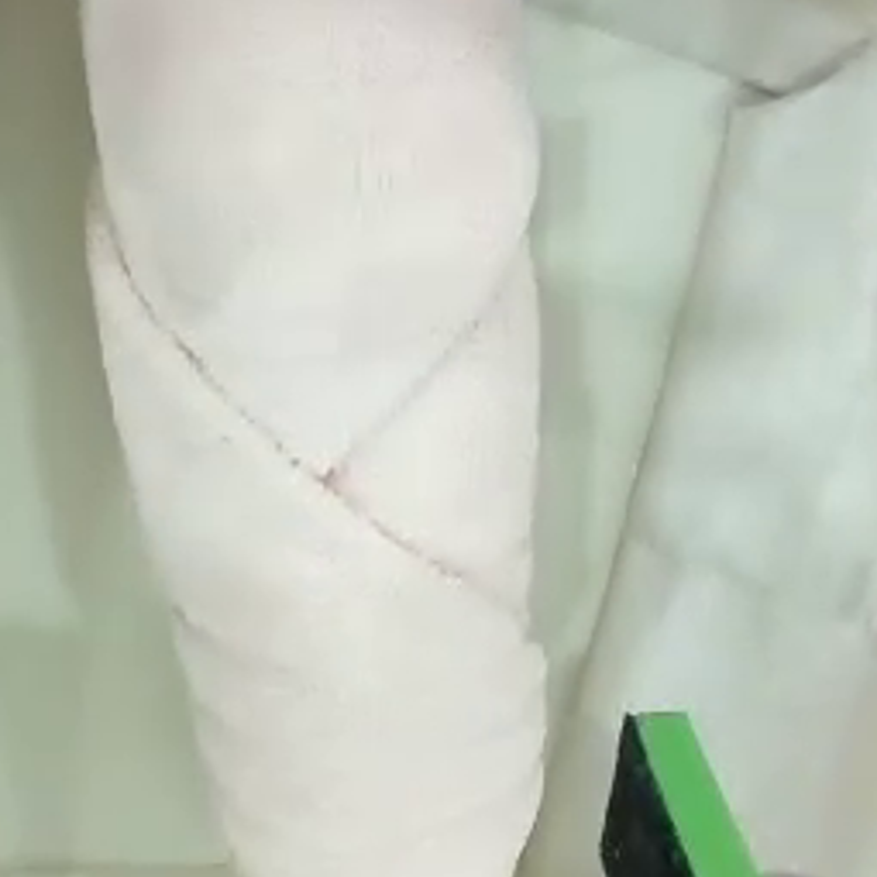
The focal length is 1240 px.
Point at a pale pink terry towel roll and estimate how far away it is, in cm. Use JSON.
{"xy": [307, 87], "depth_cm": 18.3}
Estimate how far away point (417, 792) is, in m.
0.239
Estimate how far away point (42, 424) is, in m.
0.270
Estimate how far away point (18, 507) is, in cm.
27.5
